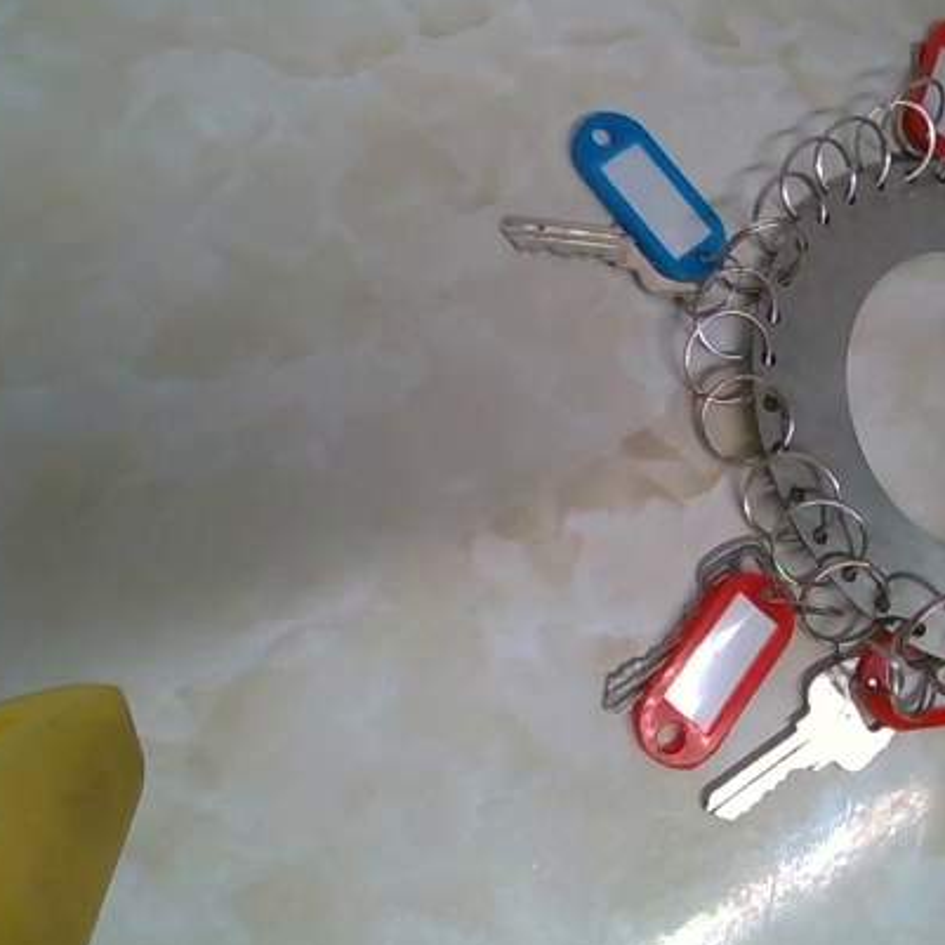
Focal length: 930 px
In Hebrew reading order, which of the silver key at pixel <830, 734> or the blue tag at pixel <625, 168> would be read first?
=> The silver key
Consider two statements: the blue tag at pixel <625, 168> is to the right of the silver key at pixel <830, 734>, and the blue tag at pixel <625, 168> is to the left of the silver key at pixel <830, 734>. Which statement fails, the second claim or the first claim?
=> The first claim
